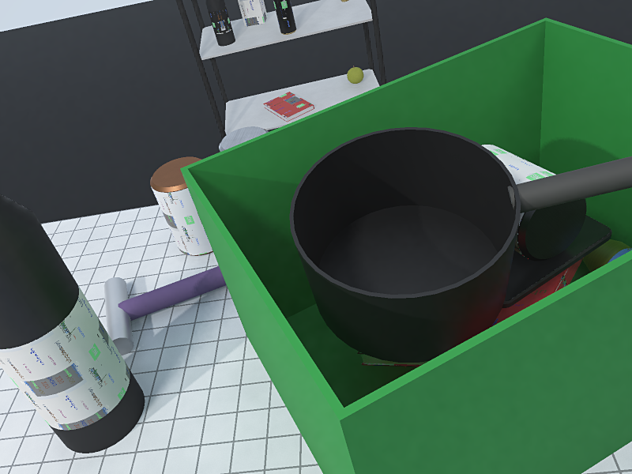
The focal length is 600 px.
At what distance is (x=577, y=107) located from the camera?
0.622 m

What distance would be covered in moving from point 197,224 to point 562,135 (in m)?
0.438

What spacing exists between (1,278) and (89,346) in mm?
109

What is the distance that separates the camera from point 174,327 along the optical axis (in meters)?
0.692

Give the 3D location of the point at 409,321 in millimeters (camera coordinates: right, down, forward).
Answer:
(65, 59, 422)

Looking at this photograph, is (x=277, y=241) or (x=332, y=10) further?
(x=332, y=10)

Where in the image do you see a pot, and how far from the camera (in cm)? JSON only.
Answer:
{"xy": [419, 236], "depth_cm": 54.4}

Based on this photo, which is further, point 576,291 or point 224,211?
point 224,211

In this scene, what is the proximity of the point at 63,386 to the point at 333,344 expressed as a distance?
0.845ft

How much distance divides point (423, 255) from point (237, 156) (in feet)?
0.609

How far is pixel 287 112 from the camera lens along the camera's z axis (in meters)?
2.158

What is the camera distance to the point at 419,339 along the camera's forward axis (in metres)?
0.441

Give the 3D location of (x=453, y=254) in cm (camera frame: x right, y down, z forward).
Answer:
(11.9, 1.5, 52.5)

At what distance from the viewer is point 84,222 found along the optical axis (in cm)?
90.5

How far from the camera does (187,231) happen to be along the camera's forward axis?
75.6cm

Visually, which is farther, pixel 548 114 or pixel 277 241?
pixel 548 114

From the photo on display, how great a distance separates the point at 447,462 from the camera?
0.369m

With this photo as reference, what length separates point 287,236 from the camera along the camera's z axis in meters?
0.607
